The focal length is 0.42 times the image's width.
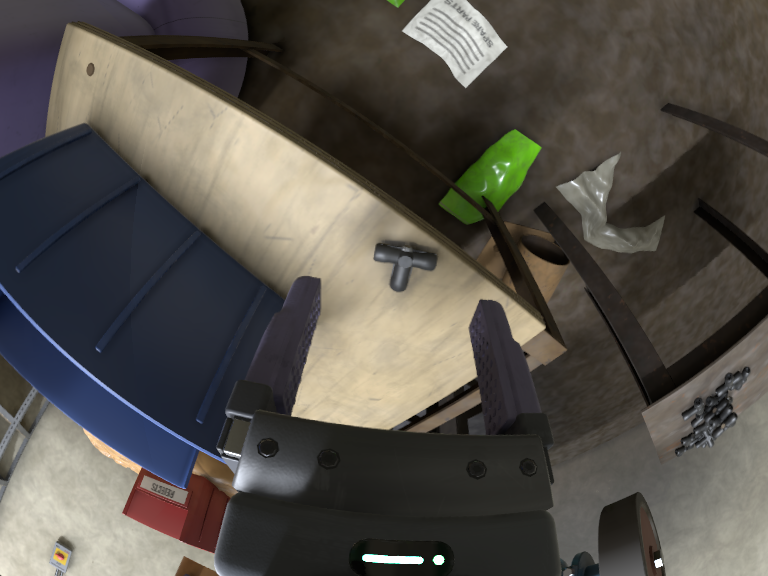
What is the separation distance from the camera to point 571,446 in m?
1.235

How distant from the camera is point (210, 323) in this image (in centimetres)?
16.2

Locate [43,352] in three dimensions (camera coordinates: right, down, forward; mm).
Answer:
(-277, 52, 153)

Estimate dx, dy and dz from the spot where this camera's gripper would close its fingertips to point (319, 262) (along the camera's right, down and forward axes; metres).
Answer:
(-0.047, -0.023, 0.074)

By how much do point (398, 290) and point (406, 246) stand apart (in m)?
0.029

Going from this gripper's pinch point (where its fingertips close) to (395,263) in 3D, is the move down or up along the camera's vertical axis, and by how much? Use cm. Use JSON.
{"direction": "up", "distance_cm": 2.1}

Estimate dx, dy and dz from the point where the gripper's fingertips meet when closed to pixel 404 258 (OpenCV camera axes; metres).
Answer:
(0.006, -0.023, 0.055)

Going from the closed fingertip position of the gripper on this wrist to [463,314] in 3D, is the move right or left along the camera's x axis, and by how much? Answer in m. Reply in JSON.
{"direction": "right", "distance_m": 0.050}

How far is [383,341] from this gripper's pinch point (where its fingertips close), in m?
0.120

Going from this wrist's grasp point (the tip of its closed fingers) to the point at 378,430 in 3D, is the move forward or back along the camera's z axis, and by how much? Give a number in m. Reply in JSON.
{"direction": "back", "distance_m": 0.064}

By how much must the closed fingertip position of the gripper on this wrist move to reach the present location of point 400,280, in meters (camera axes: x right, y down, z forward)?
(0.004, -0.011, 0.065)

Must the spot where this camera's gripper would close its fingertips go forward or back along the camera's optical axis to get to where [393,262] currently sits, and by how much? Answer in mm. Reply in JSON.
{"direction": "forward", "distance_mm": 58}

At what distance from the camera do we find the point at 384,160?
1.786ft

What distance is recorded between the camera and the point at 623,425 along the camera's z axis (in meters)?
1.134

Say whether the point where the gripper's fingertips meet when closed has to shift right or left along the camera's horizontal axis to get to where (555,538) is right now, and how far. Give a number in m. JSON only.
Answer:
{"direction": "right", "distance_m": 0.030}

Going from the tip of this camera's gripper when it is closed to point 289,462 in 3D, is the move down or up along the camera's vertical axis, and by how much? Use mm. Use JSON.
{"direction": "down", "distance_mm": 29}

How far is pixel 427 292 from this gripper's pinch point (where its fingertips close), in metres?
0.087

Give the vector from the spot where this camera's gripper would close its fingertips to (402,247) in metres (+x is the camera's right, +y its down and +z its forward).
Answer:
(0.005, -0.030, 0.057)

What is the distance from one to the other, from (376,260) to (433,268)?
0.034 metres

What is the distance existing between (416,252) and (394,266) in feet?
0.054
